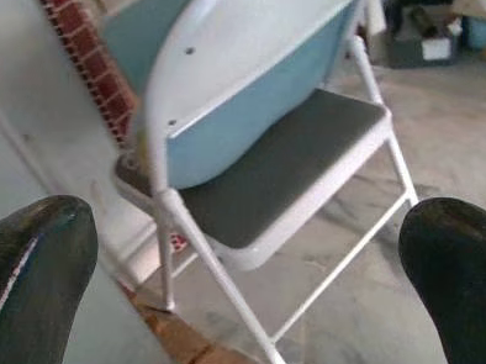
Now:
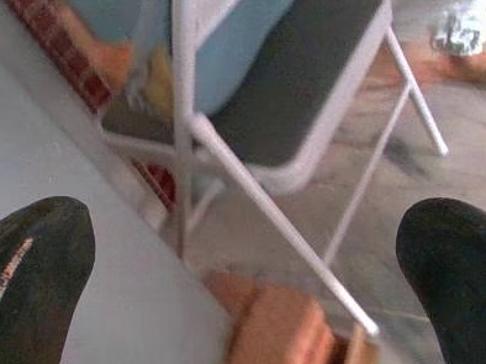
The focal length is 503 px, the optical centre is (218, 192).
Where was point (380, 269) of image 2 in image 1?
[338, 358]
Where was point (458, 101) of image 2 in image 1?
hidden
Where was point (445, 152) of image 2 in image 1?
hidden
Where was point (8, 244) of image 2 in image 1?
on the gripper
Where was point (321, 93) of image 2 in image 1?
[295, 190]
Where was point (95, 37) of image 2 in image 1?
[132, 90]
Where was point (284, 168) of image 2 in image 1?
[241, 250]
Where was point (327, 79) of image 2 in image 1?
[305, 179]
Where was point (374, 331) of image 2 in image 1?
out of view
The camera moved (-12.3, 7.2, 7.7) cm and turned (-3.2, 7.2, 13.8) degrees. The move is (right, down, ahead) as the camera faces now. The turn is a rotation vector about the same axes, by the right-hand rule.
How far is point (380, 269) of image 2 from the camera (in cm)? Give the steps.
Match in image 1: (338, 358)
Lens distortion: small
Corrected for the turn = (338, 358) rotated by (3.2, -7.2, -13.8) degrees = (303, 299)
Parallax in x = 303 − 380 = -77 px
Pixels from centre = 303 − 218 = 85 px
Depth = (focal length × move right − pixels from centre × move ahead) / parallax = (503 × (-12.3) − 85 × 7.7) / (-77) = (-6186.9 − 654.5) / (-77) = -6841.4 / (-77) = 88.8 cm
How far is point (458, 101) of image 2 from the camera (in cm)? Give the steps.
Match in image 1: hidden, so can't triangulate
Estimated depth ≈ 105.8 cm
